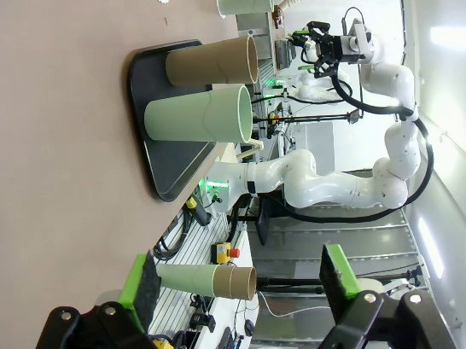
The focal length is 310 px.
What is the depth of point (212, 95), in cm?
43.1
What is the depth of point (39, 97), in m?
0.268
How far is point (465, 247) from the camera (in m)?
2.254
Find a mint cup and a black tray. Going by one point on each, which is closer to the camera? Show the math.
Mint cup: at (218, 114), depth ≈ 41.6 cm
Black tray: at (172, 161), depth ≈ 59.8 cm
Compare the depths: 41.6 < 59.8
Closer: mint cup
